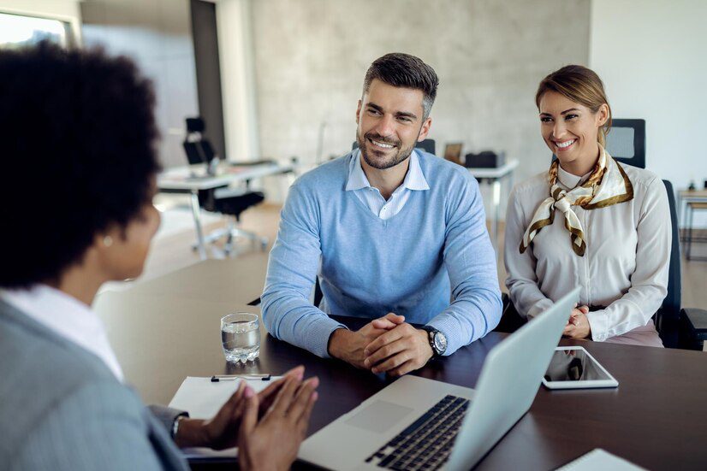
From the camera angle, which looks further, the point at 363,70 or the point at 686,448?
the point at 363,70

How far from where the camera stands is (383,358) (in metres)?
1.17

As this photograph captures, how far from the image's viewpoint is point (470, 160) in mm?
4902

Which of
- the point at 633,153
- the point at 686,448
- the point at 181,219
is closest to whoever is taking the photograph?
the point at 686,448

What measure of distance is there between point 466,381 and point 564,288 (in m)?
0.86

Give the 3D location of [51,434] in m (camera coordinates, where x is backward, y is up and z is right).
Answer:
(-0.50, -0.17, -0.26)

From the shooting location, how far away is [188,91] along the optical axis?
7.27 meters

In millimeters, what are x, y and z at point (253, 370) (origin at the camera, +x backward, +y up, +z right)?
(-1225, -283, -208)

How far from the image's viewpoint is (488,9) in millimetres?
6293

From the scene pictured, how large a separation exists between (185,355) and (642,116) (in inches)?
212

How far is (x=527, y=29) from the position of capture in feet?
20.2

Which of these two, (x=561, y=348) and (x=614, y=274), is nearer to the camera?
(x=561, y=348)

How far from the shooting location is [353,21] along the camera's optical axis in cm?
694

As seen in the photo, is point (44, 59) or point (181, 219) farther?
point (181, 219)

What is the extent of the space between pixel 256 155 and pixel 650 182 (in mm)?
6549

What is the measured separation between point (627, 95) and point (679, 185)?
1.00 m

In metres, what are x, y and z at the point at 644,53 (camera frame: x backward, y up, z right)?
(-5.45, 1.70, 2.71)

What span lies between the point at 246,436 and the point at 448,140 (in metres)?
6.22

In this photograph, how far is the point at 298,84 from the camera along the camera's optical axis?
746cm

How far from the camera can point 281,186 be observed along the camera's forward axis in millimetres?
7879

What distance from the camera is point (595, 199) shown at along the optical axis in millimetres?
1817

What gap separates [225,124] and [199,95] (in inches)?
22.3

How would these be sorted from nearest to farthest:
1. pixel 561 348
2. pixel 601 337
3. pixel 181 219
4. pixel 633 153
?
pixel 561 348
pixel 601 337
pixel 633 153
pixel 181 219
